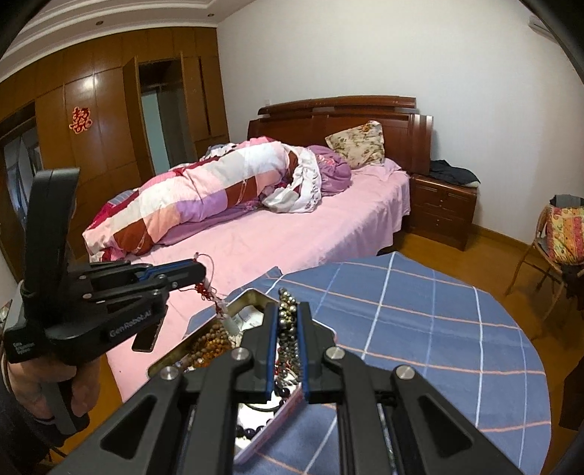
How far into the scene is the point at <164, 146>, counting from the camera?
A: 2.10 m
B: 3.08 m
B
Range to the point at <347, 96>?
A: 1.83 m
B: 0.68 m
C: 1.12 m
A
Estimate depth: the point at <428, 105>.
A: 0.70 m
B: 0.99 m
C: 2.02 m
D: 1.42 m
D
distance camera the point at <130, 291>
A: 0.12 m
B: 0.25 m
A
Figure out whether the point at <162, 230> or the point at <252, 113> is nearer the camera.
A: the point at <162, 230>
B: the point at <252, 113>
A
